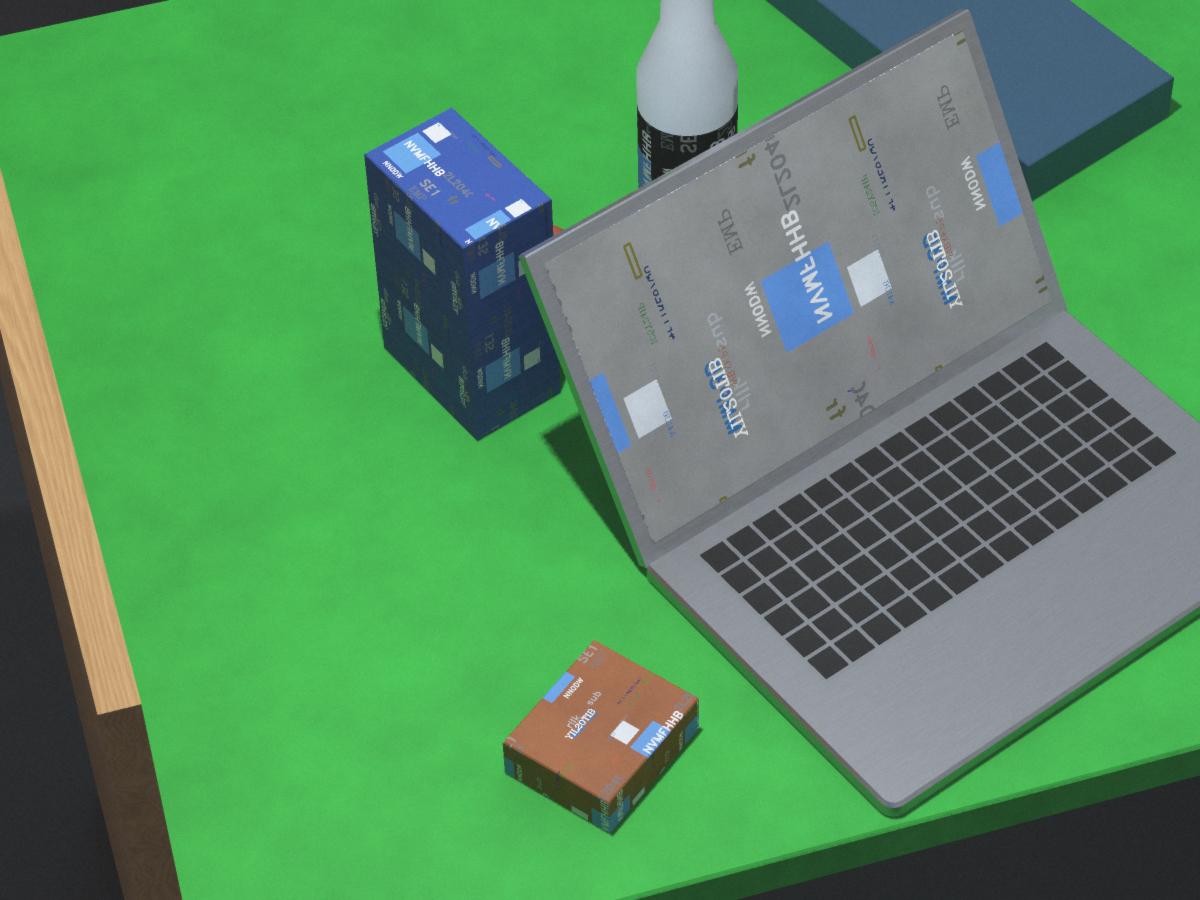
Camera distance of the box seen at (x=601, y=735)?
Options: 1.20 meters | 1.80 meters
1.80 meters
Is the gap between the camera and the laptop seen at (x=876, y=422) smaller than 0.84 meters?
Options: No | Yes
No
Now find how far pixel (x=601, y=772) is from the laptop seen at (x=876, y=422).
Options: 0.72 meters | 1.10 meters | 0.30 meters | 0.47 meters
0.30 meters
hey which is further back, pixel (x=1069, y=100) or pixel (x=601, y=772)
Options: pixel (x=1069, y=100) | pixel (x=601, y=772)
pixel (x=1069, y=100)
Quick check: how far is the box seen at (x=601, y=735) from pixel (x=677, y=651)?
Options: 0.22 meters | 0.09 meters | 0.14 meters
0.09 meters
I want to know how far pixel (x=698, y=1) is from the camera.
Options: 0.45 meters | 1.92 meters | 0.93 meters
1.92 meters
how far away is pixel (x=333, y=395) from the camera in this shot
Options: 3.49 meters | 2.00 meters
2.00 meters
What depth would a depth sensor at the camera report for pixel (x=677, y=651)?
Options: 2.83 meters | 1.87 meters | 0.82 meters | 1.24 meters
1.87 meters
